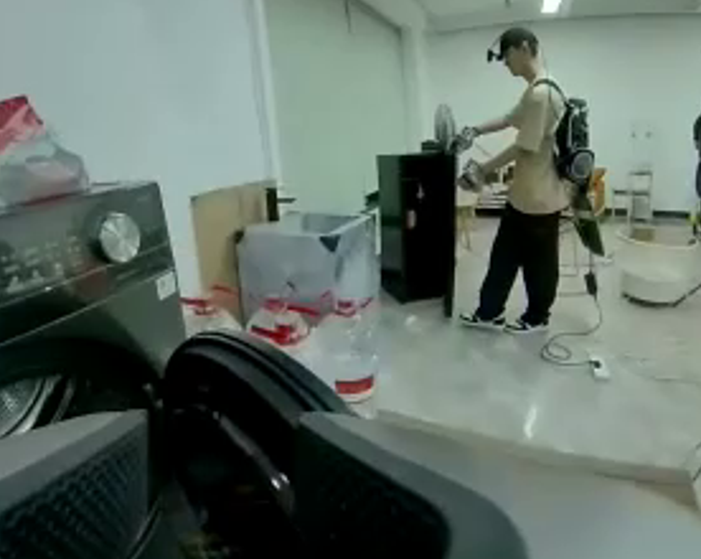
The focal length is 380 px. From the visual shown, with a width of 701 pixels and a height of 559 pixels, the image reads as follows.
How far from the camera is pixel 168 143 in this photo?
134.2 cm

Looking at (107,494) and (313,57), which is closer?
(107,494)

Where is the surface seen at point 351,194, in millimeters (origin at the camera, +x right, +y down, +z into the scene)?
(29, -749, 3429)

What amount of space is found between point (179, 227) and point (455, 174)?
1927 mm

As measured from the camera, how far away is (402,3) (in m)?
3.986

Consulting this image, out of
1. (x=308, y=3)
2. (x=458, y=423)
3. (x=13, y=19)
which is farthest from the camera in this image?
(x=308, y=3)

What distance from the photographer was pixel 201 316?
1185 mm

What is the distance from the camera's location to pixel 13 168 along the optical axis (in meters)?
0.313

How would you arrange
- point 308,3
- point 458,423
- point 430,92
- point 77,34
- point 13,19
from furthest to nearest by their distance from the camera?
point 430,92
point 308,3
point 458,423
point 77,34
point 13,19

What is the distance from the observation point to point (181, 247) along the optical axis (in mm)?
1479

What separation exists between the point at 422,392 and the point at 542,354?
778mm

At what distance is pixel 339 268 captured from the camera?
1.605 metres

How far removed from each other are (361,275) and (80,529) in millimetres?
1781

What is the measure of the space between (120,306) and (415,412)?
5.104ft

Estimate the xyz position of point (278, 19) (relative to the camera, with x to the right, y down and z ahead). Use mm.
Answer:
(-386, -1724, 2181)

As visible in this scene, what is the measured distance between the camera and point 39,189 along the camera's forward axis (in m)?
0.347

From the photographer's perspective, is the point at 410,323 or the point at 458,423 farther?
the point at 410,323

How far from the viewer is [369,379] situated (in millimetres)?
1444

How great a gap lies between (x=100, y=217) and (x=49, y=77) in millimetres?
912

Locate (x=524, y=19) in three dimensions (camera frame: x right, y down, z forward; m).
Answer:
(2.352, -3.042, 4.206)

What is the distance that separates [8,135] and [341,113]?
3075 mm

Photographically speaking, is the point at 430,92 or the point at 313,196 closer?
the point at 313,196

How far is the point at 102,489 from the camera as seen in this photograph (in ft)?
0.239
